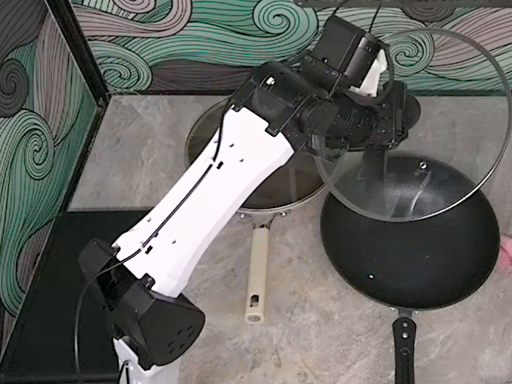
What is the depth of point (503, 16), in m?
1.13
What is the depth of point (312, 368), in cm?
84.1
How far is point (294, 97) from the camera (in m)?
0.50
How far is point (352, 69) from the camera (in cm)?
56.6
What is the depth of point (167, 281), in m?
0.45
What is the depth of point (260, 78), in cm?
51.6
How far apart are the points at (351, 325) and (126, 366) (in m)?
0.43
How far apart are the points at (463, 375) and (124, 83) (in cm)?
96.0
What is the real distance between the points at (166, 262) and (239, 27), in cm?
76.9
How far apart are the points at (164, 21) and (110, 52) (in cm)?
16.4
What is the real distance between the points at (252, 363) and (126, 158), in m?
0.52
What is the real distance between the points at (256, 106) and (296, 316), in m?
0.51
